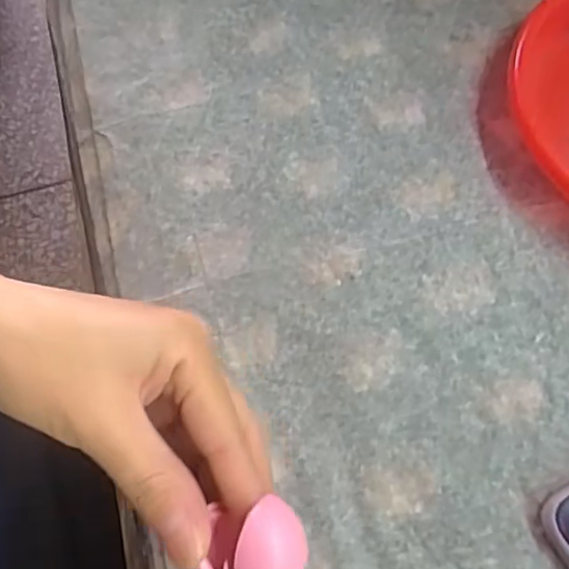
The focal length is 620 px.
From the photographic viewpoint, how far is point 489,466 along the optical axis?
0.265 metres

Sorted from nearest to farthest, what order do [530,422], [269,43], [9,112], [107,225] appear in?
[530,422] < [107,225] < [269,43] < [9,112]

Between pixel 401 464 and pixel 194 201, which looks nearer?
pixel 401 464

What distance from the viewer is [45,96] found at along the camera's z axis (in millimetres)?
1298

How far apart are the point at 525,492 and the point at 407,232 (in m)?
0.124

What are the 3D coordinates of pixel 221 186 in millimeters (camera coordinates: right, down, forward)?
(-32, -50, 312)

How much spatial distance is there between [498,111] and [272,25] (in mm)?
134

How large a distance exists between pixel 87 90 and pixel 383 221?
17.7 centimetres

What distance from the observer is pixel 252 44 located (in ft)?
1.143

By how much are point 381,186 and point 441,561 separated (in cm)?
17.1

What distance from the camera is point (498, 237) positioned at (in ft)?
0.997

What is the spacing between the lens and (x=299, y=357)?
0.279 metres

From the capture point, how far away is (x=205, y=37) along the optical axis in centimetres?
34.9

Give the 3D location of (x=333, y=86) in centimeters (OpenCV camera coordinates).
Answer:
(2.6, -10.8, 33.7)

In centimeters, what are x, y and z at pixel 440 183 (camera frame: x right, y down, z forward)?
(7.8, -5.1, 31.6)

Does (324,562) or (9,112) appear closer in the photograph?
(324,562)

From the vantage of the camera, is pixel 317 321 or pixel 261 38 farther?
pixel 261 38

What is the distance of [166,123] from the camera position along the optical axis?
0.324m

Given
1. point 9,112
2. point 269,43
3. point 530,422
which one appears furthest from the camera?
point 9,112

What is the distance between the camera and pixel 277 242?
30.0 centimetres

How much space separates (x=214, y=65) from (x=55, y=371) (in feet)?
0.724

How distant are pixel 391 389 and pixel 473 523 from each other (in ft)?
0.200

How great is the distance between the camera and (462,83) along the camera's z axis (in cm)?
33.8
